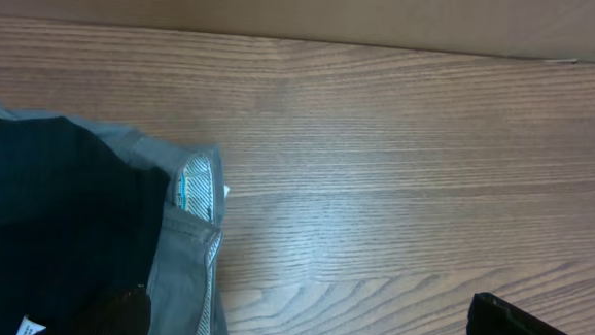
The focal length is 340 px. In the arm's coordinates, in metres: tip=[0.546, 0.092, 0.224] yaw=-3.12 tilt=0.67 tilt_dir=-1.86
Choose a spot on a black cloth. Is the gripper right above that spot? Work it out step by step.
Black cloth: at (73, 205)
Where the gripper would land: (252, 262)
Gap right in the picture ≈ -0.105 m
Gap up in the picture ≈ 0.035 m
Picture right, in the arm's axes = (cos(yaw), sin(yaw)) = (cos(-3.12), sin(-3.12)) = (-1.000, -0.022)
Picture up, in the arm's axes = (-sin(yaw), cos(yaw)) = (0.022, -1.000)
Move = gap right × picture right + gap up × picture up = -0.105 × (-1.000, -0.022) + 0.035 × (0.022, -1.000) = (0.106, -0.033) m
New position = tip + move = (0.546, 0.092) + (0.106, -0.033) = (0.652, 0.059) m
Length of the move = √(0.106² + (-0.033)²) = 0.111 m
Lined up (within 0.02 m)? 0.111 ≥ 0.02, so no
